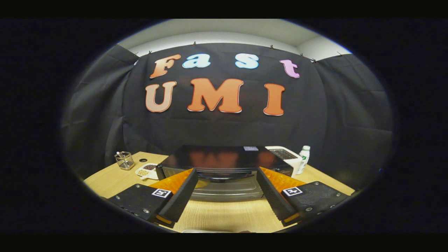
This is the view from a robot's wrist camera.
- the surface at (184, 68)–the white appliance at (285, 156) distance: 1038 mm.
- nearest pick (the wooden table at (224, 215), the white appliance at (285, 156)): The wooden table.
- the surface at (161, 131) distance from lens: 892 mm.
